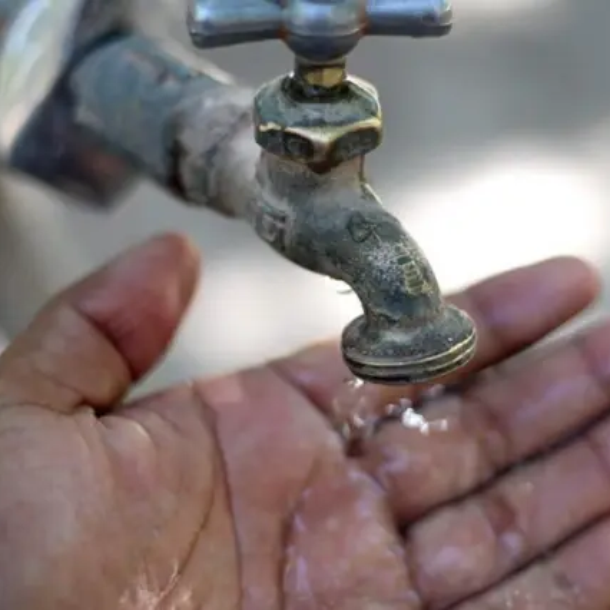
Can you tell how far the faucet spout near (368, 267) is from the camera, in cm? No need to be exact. It's roughly 40 centimetres from the lens.
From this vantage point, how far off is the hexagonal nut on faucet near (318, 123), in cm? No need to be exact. Estimated at 39 centimetres.
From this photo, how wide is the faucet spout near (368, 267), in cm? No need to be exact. It measures about 3 centimetres.
